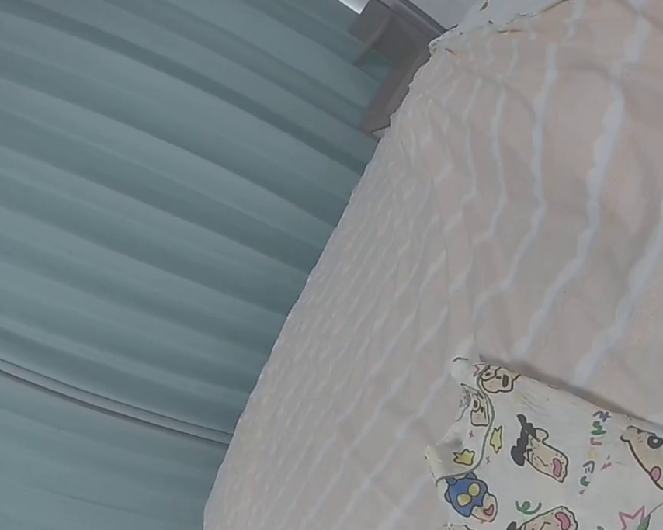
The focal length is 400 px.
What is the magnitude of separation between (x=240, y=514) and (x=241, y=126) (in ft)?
4.110

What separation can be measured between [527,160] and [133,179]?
4.597 feet

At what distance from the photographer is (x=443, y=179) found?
590 mm

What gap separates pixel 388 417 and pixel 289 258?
1152mm

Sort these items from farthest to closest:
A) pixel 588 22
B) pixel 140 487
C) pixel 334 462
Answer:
pixel 140 487 → pixel 334 462 → pixel 588 22

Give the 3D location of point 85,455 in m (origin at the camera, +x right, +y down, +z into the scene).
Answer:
(-1.122, 0.741, 1.565)

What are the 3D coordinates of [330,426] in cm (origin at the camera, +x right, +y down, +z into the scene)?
(-1.0, 27.5, 66.8)

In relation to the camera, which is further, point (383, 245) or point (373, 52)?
point (373, 52)

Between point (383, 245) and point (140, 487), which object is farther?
point (140, 487)

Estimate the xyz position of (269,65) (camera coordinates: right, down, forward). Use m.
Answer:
(-0.245, -0.717, 1.462)

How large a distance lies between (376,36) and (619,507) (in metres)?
1.495

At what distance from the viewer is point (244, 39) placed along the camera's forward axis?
1.425 m

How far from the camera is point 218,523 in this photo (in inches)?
48.16

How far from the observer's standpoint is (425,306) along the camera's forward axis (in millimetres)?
537

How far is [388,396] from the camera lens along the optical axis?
1.730 feet

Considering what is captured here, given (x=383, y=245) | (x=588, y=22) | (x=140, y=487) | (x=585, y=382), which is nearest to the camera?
(x=585, y=382)

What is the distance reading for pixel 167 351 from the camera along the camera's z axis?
1.594 metres

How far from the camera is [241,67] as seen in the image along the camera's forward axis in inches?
56.84

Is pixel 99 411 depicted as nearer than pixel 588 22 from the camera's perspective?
No

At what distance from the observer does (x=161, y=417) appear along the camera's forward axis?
1633 millimetres

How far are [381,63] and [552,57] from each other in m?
1.344

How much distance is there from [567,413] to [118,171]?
5.135 ft

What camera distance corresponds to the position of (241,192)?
59.83 inches
